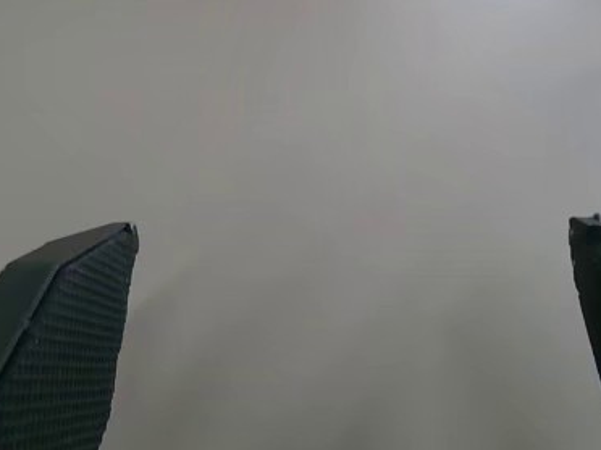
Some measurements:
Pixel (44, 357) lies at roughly 0.069 m from the camera.
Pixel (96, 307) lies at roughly 0.085 m from the camera.
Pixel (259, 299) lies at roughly 0.134 m from the camera.
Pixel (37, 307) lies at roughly 0.070 m from the camera.
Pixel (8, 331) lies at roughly 0.067 m from the camera.
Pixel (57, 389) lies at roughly 0.072 m from the camera.
